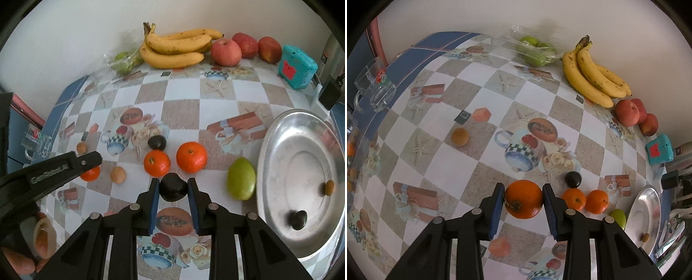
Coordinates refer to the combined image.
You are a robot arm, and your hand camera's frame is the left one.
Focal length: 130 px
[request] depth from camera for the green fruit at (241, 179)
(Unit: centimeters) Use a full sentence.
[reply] Seen from the camera, the green fruit at (241, 179) lies at a depth of 12.8 cm.
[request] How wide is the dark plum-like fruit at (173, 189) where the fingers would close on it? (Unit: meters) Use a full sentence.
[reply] Width-wise, the dark plum-like fruit at (173, 189) comes in at 0.027 m.
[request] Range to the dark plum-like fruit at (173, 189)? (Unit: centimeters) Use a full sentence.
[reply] The range from the camera to the dark plum-like fruit at (173, 189) is 11.2 cm.
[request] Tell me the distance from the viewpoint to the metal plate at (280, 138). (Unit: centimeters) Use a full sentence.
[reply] Seen from the camera, the metal plate at (280, 138) lies at a depth of 15.2 cm.
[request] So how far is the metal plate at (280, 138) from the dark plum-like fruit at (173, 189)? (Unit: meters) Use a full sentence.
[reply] The distance separating the metal plate at (280, 138) and the dark plum-like fruit at (173, 189) is roughly 0.177 m.
